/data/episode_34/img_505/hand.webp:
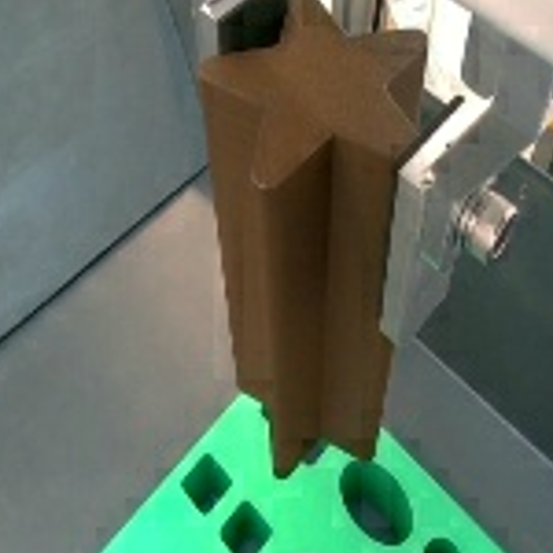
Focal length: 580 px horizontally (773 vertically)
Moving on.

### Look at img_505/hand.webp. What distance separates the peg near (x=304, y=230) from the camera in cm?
The estimated depth of the peg near (x=304, y=230) from the camera is 12.6 cm.

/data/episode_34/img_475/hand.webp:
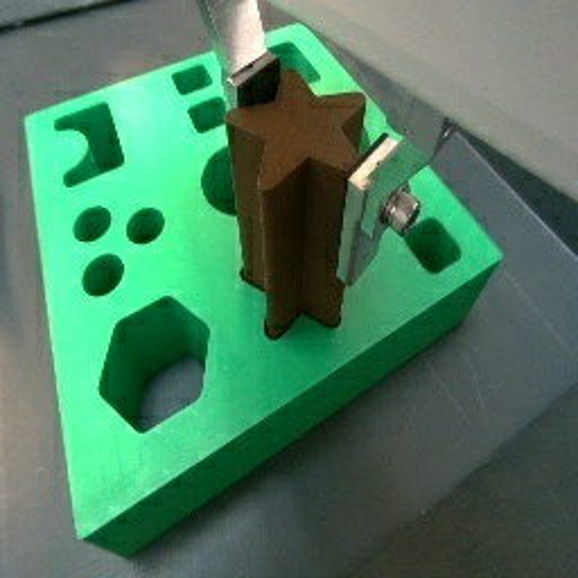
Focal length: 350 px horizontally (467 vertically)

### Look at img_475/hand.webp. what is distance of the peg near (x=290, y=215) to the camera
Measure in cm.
From the lens, the peg near (x=290, y=215) is about 12.9 cm away.

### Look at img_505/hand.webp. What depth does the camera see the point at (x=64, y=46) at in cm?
The distance from the camera to the point at (x=64, y=46) comes out to 55.1 cm.

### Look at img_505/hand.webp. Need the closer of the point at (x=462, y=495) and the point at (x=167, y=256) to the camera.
In the depth comparison of the point at (x=462, y=495) and the point at (x=167, y=256), the closer one is the point at (x=462, y=495).

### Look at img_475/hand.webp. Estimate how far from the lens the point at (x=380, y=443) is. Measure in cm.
The depth at the point at (x=380, y=443) is 19.8 cm.

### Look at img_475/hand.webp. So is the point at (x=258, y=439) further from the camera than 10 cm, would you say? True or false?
True.

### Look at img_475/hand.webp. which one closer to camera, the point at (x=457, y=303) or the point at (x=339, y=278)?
Of the point at (x=457, y=303) and the point at (x=339, y=278), the one in front from the camera's view is the point at (x=339, y=278).

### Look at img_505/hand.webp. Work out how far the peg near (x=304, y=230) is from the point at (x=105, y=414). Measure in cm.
The estimated distance from the point at (x=105, y=414) to the peg near (x=304, y=230) is 39.0 cm.

